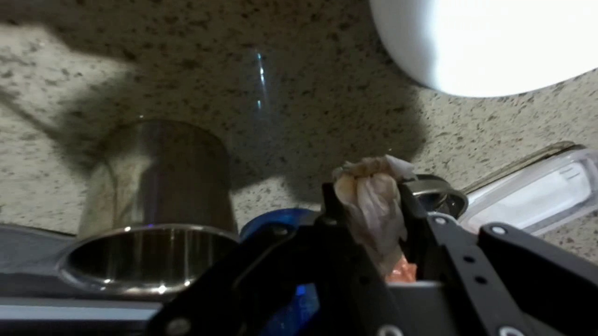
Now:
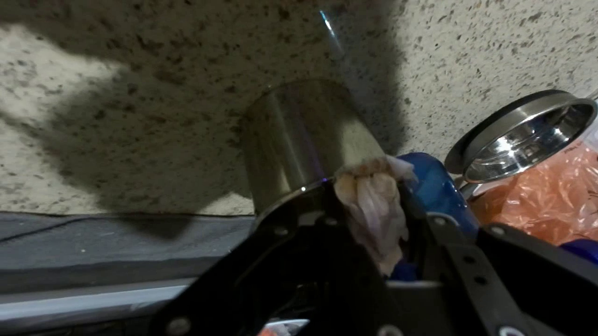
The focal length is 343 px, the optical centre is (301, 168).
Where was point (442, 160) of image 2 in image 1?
hidden
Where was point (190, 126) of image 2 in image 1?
[32, 140]
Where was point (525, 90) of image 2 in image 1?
hidden
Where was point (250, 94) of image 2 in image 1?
[102, 122]
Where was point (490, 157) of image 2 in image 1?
hidden
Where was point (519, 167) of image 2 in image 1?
hidden
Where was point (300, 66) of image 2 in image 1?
[158, 106]
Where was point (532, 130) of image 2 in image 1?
hidden
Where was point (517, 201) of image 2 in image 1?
[399, 272]
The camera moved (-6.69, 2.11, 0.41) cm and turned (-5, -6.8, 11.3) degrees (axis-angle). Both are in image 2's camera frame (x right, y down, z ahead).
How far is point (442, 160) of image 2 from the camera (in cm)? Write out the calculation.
Same point in image 1: hidden, so can't triangulate
Depth ≈ 37.0 cm
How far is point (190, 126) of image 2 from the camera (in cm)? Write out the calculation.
Same point in image 1: (32, 140)
Lens distortion: small
With the camera's turn undone = (32, 140) rotated by (5, 6.8, -11.3) degrees = (88, 159)
Shift in x = 88 - 190 = -102 px
Pixels from centre = 88 - 301 = -213 px
Depth = (focal length * move right - pixels from centre * move ahead) / shift = (343 * (-6.69) - (-213) * 0.41) / (-102) = (-2294.67 - (-87.33)) / (-102) = -2207.34 / (-102) = 21.6 cm
